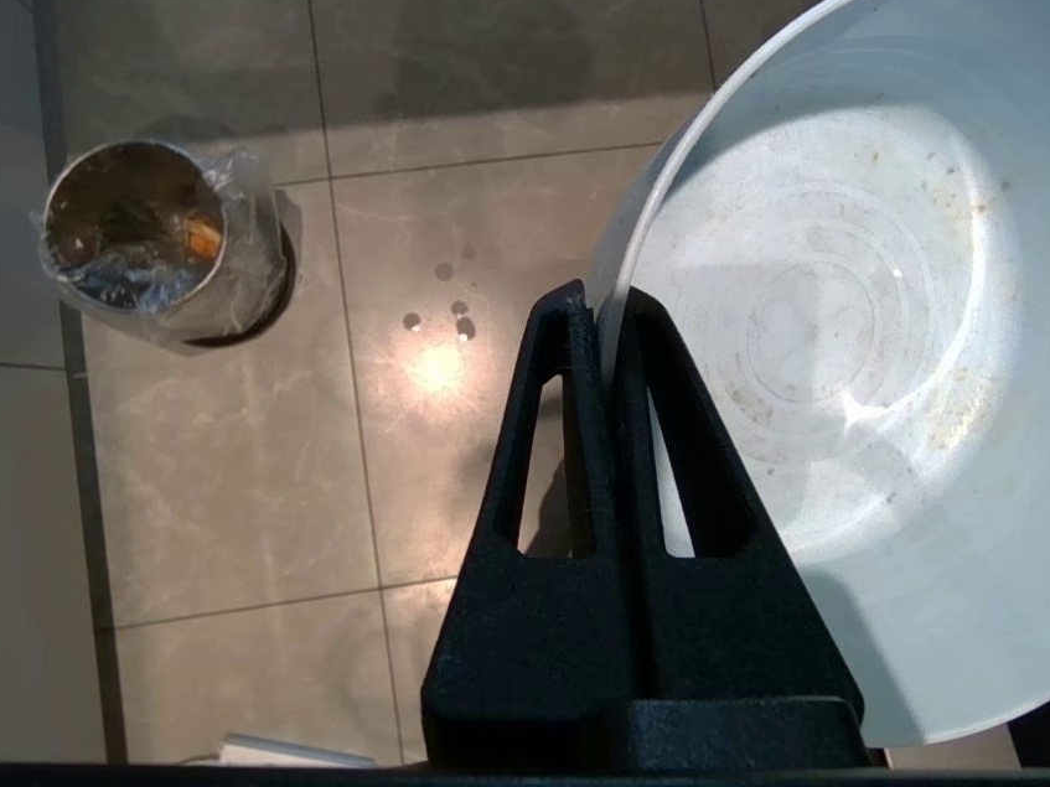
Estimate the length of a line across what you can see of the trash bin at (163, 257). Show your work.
Actual span: about 21.2 cm
Edges: (151, 338), (180, 148)
Span in pixels = sqrt((180 - 151)^2 + (338 - 148)^2) = 192 px
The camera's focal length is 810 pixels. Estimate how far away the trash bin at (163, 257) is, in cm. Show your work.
Depth = focal length * actual span / span in pixels = 810 * 21.2 / 192 = 89.4 cm
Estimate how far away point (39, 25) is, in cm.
113.2
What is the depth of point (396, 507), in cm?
115.5
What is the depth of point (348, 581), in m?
1.143
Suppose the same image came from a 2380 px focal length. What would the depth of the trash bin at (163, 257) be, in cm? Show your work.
Depth = focal length * actual span / span in pixels = 2380 * 21.2 / 192 = 262.8 cm
